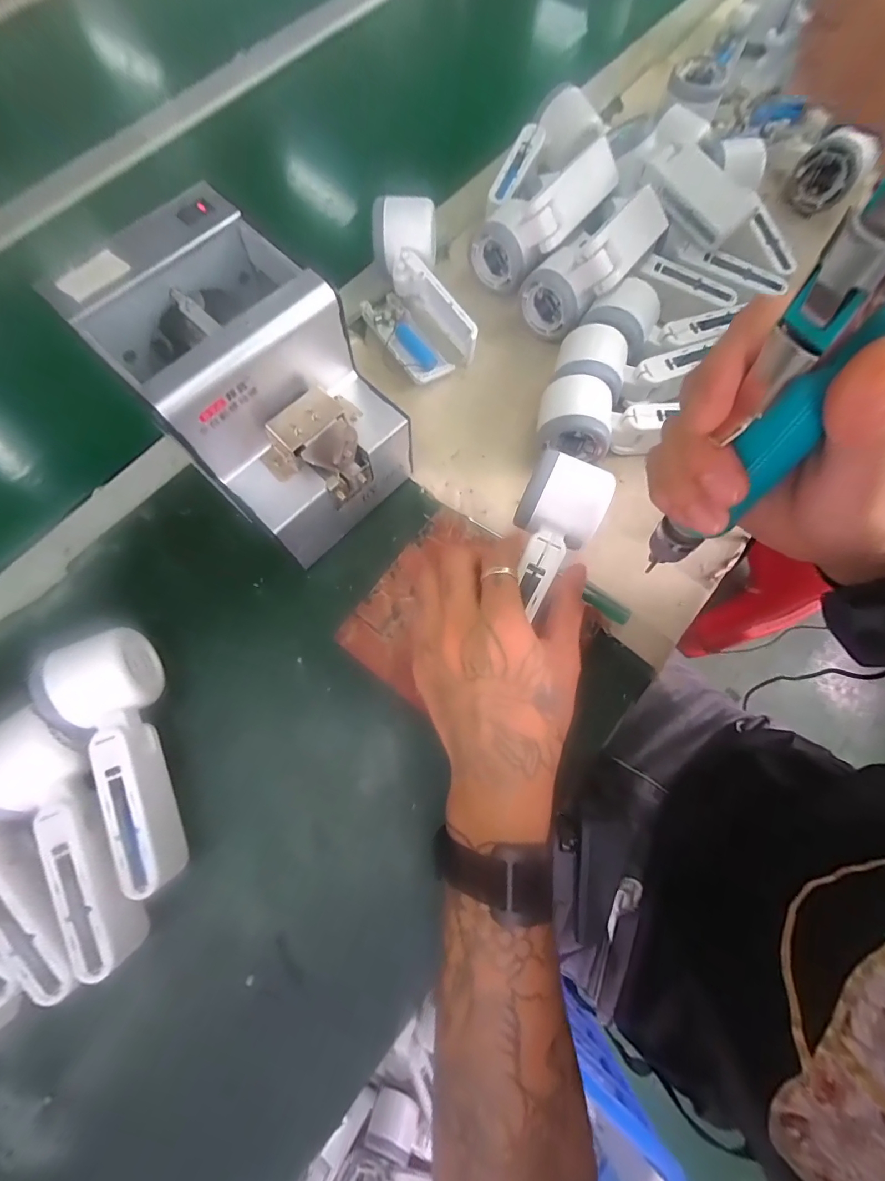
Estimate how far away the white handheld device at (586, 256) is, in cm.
39.9
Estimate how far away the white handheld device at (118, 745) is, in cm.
29.2
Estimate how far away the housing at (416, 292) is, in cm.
40.5
